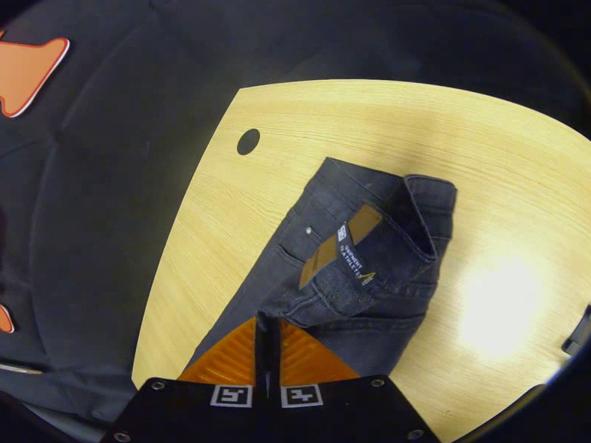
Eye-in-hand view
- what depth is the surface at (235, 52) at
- approximately 39.4 cm
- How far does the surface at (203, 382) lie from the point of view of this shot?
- approximately 6.6 cm
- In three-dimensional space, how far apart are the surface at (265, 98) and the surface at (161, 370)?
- approximately 74.8 cm
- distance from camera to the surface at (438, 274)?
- approximately 18.0 cm
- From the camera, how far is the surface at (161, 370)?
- approximately 41.4 cm
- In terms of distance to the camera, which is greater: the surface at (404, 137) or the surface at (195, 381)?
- the surface at (404, 137)
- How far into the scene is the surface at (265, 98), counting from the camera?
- approximately 40.7 cm
